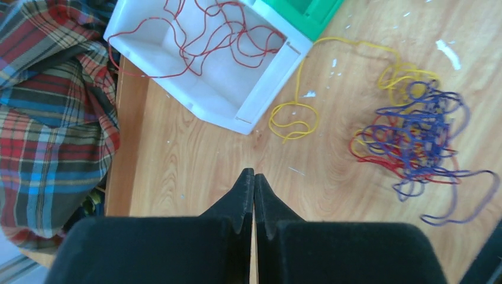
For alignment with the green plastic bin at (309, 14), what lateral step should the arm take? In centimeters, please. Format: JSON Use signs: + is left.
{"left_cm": -4.7}
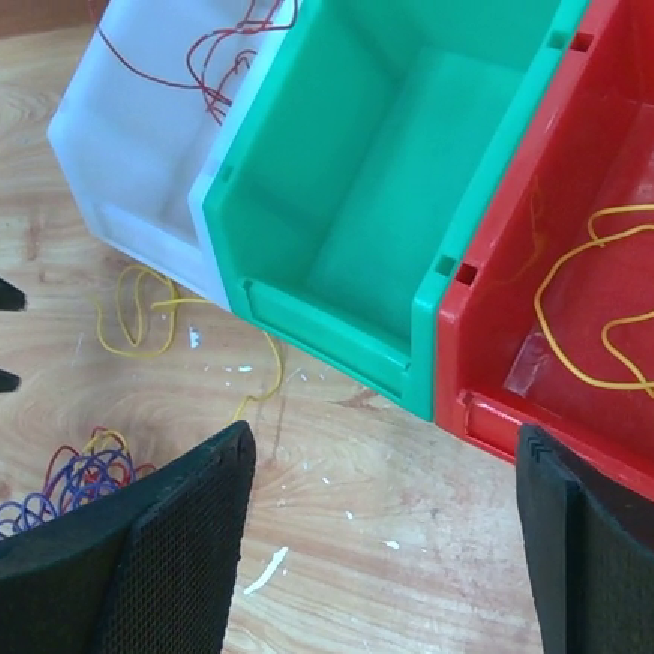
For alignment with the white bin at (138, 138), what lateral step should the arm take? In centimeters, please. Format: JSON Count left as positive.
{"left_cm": 14.9}
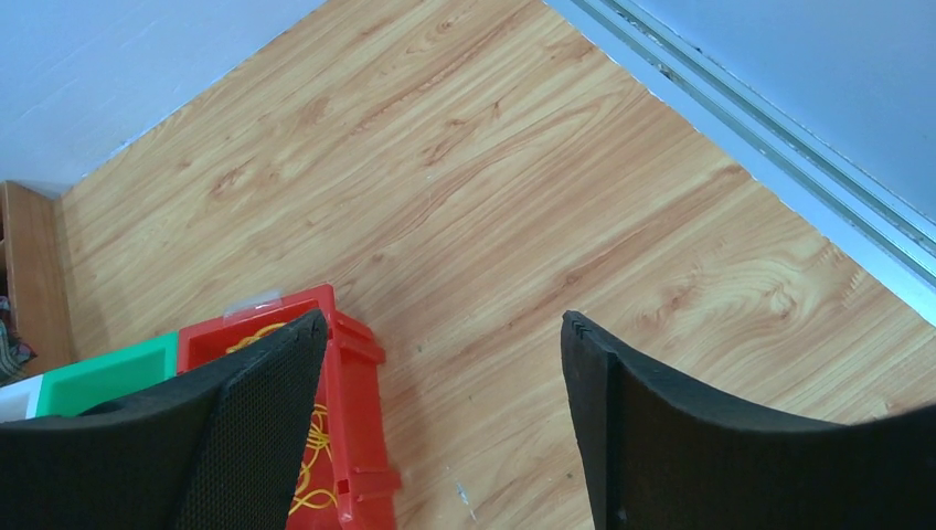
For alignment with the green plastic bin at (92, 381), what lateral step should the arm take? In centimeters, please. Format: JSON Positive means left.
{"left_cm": 27.3}
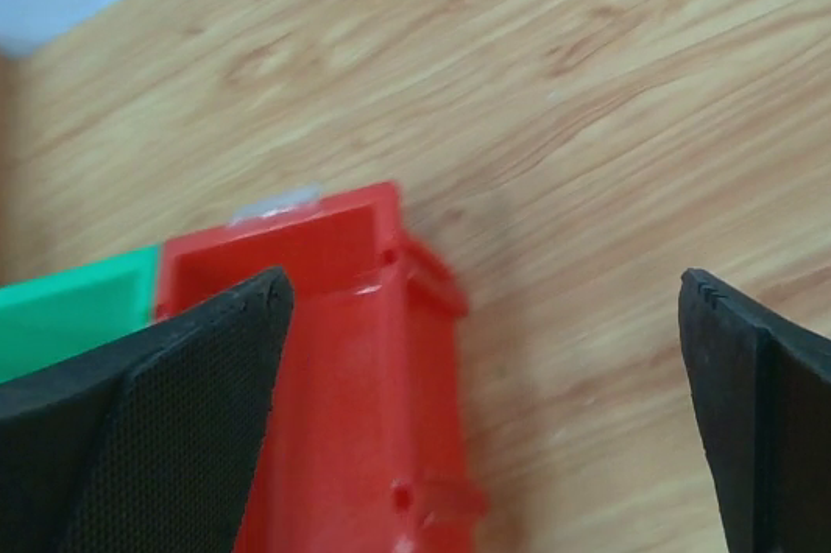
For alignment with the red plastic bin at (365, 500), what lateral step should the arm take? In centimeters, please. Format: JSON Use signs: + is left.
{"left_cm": 6.1}
